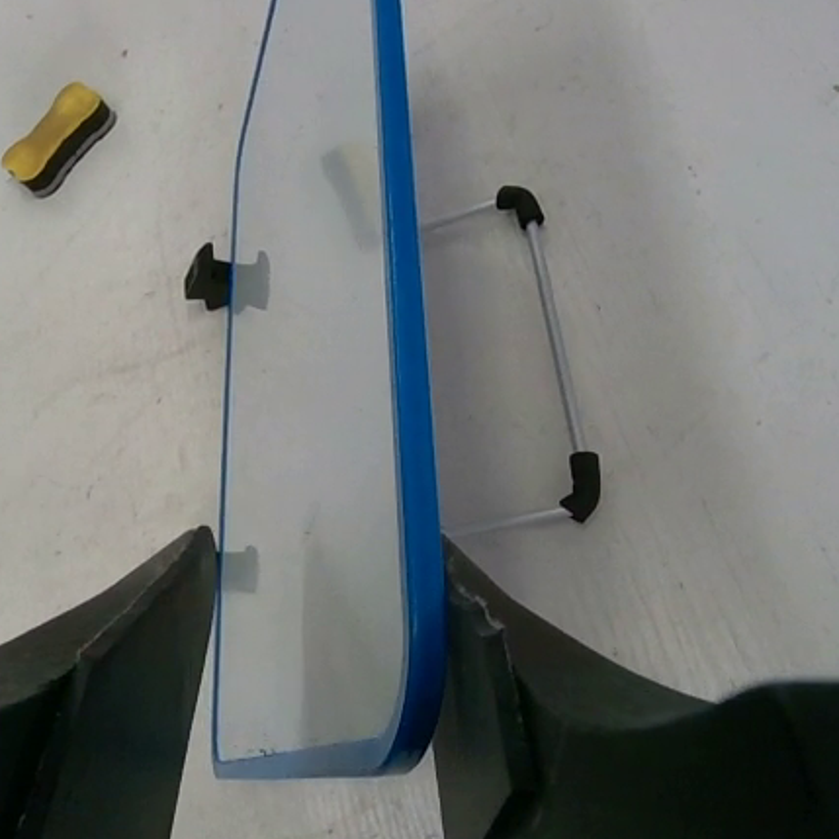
Quick question, how long is the yellow eraser at (79,120)? Report lengths in m.
=> 0.071 metres
Not the length, the width: how wide is the yellow eraser at (79,120)? Report lengths in m.
=> 0.033 metres
